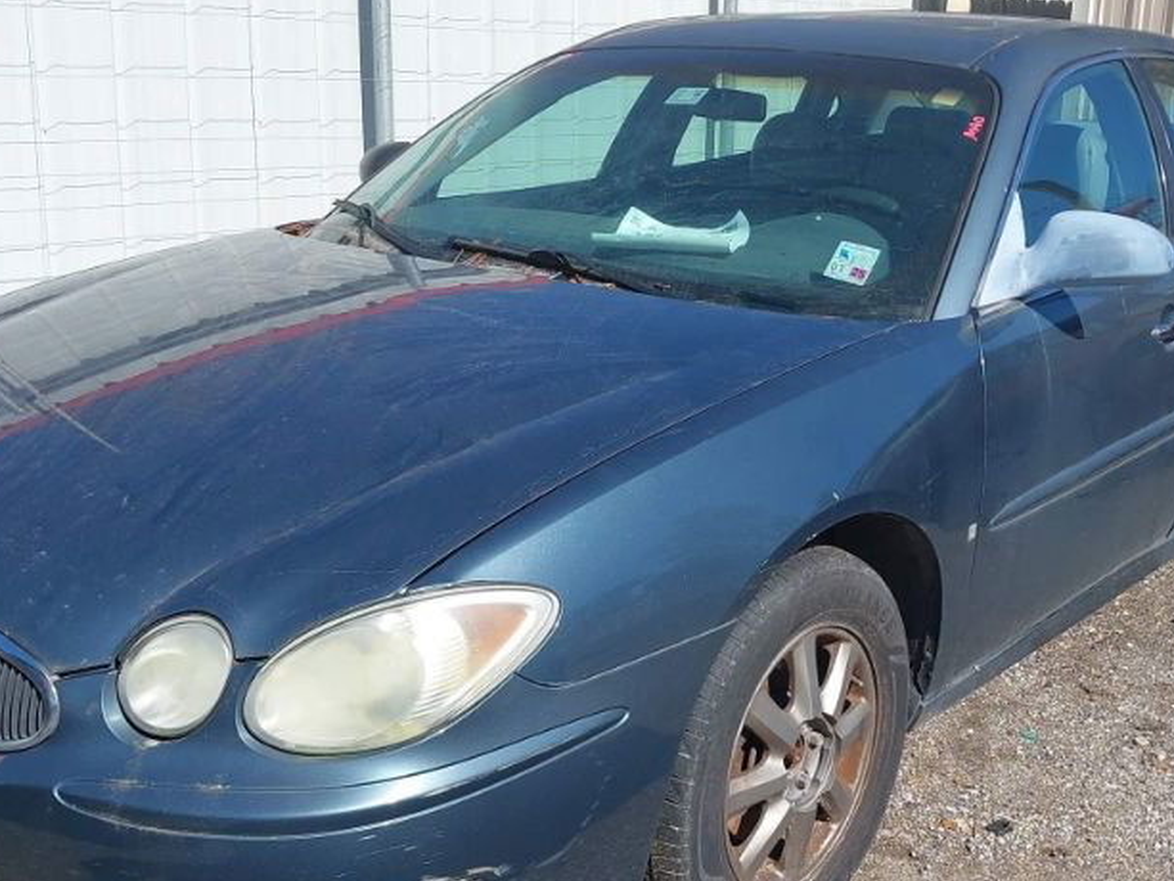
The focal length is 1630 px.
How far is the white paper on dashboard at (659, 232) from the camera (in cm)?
358.2
